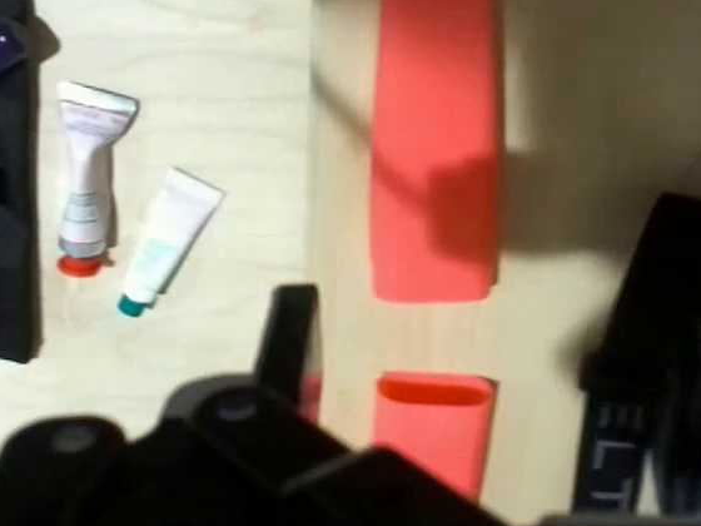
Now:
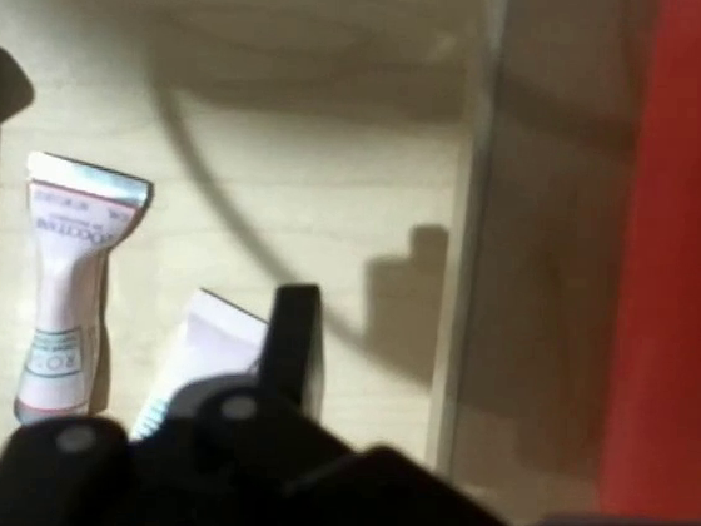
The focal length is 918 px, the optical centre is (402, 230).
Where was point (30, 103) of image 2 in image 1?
[58, 51]
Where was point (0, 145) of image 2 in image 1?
[40, 77]
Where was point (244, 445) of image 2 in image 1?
on the gripper
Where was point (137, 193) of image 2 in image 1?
[129, 107]
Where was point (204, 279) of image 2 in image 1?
[174, 161]
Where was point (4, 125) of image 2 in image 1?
[42, 65]
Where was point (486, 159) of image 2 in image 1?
[313, 90]
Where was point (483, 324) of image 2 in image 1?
[319, 180]
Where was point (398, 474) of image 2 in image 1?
on the gripper
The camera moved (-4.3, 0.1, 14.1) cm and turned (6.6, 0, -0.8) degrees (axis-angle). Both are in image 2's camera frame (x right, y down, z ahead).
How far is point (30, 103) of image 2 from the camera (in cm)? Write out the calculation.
In image 1: (58, 51)
Lens distortion: small
Corrected for the turn = (58, 51) rotated by (-6.6, 0, 0.8) degrees = (65, 154)
Parallax in y = 154 - 103 = 51 px
Pixels from centre = 154 - 230 = -76 px
Depth = (focal length * move down - pixels from centre * move ahead) / parallax = (918 * 0.1 - (-76) * 14.1) / 51 = (91.8 - (-1071.6)) / 51 = 1163.4 / 51 = 22.8 cm
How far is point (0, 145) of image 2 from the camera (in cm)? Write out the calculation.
In image 1: (40, 77)
Lens distortion: small
Corrected for the turn = (40, 77) rotated by (-6.6, 0, 0.8) degrees = (46, 179)
Parallax in x = 46 - 0 = 46 px
Pixels from centre = 46 - 402 = -356 px
Depth = (focal length * move right - pixels from centre * move ahead) / parallax = (918 * (-4.3) - (-356) * 14.1) / 46 = (-3947.4 - (-5019.6)) / 46 = 1072.2 / 46 = 23.3 cm
